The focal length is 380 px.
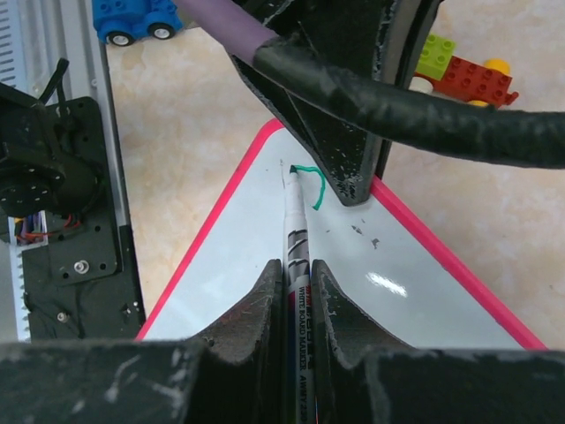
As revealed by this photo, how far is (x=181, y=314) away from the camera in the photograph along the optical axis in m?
0.269

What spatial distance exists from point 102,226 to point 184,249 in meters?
0.087

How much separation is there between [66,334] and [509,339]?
0.404 metres

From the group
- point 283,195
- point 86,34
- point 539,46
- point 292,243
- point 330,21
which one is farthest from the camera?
point 86,34

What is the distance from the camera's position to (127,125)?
1.424ft

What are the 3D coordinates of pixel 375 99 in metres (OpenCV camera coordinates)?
(0.016, -0.019, 0.065)

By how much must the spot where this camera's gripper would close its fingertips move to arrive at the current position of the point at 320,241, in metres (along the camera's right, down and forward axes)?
(0.011, -0.007, 0.037)

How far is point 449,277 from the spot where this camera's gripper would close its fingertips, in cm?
6.3

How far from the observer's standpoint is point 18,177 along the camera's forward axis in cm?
30.1

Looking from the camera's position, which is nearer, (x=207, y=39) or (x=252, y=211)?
(x=252, y=211)

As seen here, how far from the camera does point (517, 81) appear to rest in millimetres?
378

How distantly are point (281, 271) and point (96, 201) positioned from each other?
0.346 m

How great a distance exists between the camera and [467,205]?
1.203 ft

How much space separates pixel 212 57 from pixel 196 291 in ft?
0.948

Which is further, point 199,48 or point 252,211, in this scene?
point 199,48

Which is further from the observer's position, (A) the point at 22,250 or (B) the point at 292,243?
(A) the point at 22,250

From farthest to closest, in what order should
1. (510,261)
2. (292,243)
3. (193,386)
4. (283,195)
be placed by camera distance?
(510,261) → (283,195) → (292,243) → (193,386)

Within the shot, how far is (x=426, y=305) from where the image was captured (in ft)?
0.537

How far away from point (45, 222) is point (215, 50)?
0.848 ft

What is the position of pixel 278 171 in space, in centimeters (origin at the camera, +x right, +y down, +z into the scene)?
(-0.2, -2.0, 18.7)

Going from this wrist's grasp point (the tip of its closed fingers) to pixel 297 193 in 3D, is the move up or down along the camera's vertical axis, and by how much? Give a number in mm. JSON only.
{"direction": "up", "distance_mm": 29}

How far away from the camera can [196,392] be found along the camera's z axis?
32 millimetres

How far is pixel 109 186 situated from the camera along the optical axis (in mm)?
421

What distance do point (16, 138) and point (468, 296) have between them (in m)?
0.321

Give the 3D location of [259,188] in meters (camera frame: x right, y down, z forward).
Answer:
(-0.011, -0.012, 0.197)

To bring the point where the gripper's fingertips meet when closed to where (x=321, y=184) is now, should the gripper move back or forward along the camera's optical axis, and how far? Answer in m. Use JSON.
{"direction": "forward", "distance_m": 0.027}

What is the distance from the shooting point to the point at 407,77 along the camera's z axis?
0.456 ft
